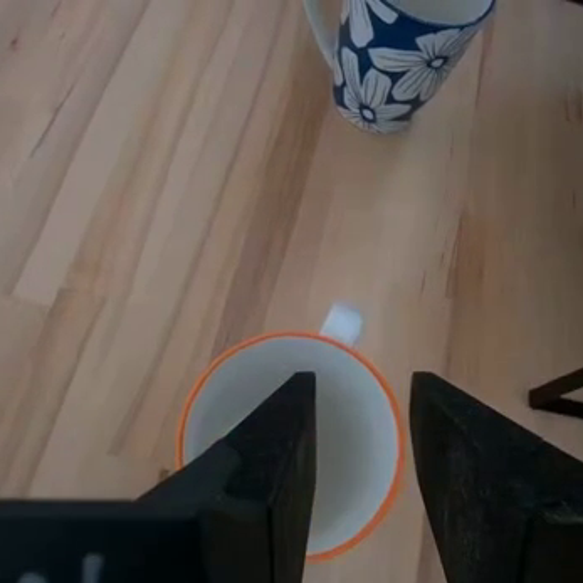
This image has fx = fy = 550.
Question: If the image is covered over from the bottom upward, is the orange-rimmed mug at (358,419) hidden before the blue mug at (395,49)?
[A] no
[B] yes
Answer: B

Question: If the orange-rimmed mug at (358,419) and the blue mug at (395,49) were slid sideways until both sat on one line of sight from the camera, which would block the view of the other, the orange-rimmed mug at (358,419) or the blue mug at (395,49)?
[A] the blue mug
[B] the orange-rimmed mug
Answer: B

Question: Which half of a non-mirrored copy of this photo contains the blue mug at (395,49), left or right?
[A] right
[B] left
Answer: A

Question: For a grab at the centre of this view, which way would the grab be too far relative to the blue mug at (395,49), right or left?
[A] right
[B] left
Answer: B

